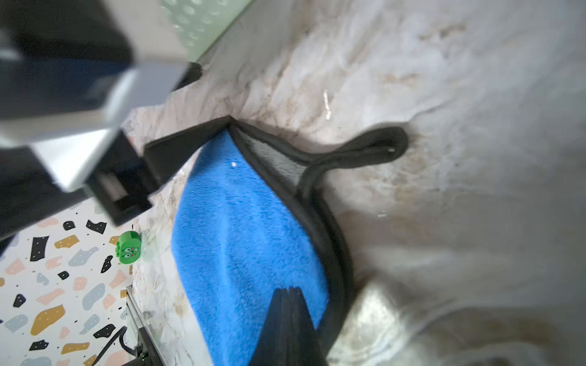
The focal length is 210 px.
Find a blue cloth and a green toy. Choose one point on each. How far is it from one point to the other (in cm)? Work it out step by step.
Blue cloth: at (243, 249), depth ≈ 14.4 cm
Green toy: at (129, 240), depth ≈ 45.5 cm
Offset across the image ≈ 33.1 cm
Depth offset = 45.5 - 14.4 = 31.1 cm
Straight-line distance = sqrt(offset across the image^2 + depth offset^2) = sqrt(33.1^2 + 31.1^2) = 45.4 cm
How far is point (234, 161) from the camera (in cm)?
16.0
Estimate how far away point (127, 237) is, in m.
0.459
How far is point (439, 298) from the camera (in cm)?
8.3
